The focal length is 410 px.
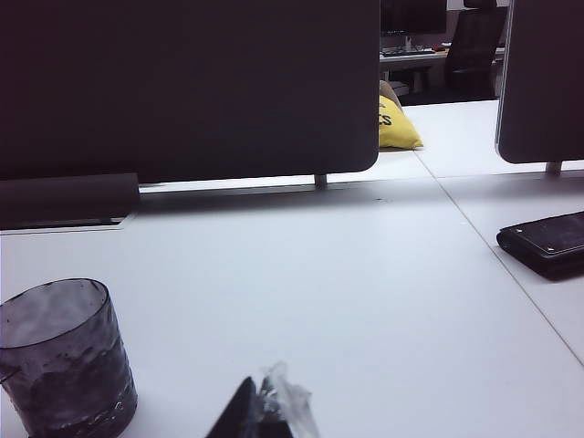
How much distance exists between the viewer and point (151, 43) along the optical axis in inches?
25.35

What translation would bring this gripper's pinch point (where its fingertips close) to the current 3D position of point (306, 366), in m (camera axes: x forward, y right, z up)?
(0.245, 0.016, -0.085)

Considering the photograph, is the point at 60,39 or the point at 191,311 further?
the point at 60,39

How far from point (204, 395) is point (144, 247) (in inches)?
11.57

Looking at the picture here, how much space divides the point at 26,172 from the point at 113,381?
24.27 inches

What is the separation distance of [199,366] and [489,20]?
10.678 ft

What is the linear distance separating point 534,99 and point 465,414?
0.53 m

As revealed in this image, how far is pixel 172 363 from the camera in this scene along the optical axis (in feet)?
1.17

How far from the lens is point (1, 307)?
27.8 cm

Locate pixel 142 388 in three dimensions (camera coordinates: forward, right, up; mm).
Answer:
(333, -123, -136)

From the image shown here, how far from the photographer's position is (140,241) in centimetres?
58.2

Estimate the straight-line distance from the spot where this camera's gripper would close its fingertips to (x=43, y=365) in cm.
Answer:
21.1

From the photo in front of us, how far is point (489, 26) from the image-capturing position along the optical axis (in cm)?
289.0

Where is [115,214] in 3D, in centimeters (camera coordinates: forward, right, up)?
(68.0, -29.7, 0.5)

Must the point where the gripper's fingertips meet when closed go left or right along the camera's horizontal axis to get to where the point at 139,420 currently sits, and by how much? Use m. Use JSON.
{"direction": "left", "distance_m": 0.106}

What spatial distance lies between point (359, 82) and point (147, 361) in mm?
498

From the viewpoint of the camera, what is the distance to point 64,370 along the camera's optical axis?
253 mm

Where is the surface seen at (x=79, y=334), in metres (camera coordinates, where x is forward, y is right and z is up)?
(0.254, -0.132, -0.071)

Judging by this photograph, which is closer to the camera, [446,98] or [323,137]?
[323,137]

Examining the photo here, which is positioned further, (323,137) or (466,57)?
(466,57)

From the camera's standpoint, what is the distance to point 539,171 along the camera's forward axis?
727mm

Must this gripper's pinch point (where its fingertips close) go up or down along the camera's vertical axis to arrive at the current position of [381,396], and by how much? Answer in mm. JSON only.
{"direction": "down", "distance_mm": 95}

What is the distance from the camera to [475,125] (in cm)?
106.2

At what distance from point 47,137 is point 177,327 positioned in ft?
1.68

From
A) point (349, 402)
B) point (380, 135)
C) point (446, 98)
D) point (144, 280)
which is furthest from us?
point (446, 98)

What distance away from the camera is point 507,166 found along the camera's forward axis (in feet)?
2.50

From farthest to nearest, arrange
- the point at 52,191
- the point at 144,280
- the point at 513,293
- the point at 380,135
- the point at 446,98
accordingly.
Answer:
the point at 446,98 > the point at 380,135 > the point at 52,191 > the point at 144,280 > the point at 513,293
